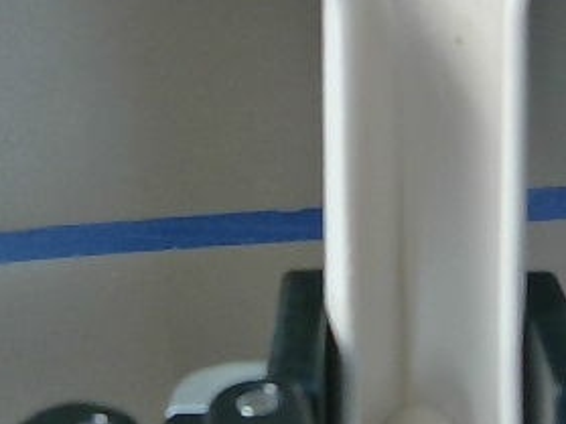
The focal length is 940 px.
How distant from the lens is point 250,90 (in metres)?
0.247

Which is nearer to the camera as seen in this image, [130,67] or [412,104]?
[412,104]

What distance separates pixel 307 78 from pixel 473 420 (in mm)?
123

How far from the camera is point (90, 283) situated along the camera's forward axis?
0.272 m

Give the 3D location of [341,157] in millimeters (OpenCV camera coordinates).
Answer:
(9, -8, 141)

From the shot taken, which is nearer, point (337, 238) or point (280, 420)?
point (280, 420)

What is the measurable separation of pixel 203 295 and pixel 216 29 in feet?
0.252

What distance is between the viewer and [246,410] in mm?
109

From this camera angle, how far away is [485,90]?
140mm

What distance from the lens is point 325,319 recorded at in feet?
0.454

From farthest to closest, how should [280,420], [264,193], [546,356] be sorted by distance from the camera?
[264,193], [546,356], [280,420]

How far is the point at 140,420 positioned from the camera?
0.941ft

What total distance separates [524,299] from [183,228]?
0.459 feet

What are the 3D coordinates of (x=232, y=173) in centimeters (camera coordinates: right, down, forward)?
(-1.4, -1.1, 25.6)

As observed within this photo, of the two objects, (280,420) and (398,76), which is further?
(398,76)

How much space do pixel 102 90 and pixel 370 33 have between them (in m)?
0.124

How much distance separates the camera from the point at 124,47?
244 millimetres

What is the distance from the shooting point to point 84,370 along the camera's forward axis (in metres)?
0.282

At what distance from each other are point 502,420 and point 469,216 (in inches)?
1.19

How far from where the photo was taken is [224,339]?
0.905ft

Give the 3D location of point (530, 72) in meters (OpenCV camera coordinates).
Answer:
(0.066, -0.037, 0.243)

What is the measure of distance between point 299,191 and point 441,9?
0.394 feet

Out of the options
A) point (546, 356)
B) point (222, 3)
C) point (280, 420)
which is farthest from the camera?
point (222, 3)
